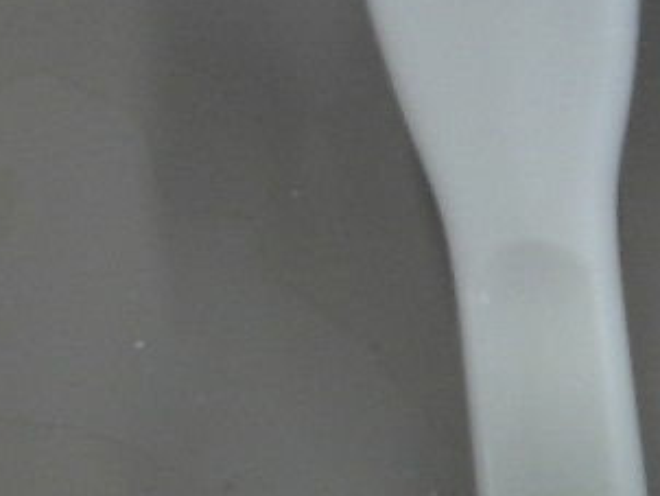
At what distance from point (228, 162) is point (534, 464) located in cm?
9.7

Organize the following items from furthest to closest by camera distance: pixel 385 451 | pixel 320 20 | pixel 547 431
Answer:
pixel 385 451 > pixel 320 20 > pixel 547 431

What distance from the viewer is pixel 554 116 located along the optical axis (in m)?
0.134

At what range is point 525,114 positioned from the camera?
134 mm

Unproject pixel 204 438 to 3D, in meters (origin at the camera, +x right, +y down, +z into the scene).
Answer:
(-0.027, 0.041, 0.224)

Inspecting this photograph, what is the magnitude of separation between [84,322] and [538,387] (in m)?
0.119

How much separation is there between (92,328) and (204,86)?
0.059 metres

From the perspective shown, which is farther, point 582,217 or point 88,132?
point 88,132

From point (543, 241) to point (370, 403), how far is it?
0.086 metres

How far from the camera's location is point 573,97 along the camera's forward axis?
0.133 meters

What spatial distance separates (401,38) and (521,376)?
0.048 m

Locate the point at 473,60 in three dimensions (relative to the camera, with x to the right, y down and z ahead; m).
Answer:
(0.019, -0.025, 0.134)

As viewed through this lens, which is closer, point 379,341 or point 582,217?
point 582,217

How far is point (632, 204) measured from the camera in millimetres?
187

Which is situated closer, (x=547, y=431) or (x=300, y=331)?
(x=547, y=431)

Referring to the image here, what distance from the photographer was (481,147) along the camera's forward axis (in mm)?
136

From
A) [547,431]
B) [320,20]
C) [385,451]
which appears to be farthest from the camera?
[385,451]

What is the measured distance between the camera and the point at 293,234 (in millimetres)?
205

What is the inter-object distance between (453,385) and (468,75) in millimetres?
88

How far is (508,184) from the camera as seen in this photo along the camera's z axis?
13.6cm

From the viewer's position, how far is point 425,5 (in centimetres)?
13.4

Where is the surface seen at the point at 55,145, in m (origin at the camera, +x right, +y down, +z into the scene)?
(-0.054, -0.020, 0.213)

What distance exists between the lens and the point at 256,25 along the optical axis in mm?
195
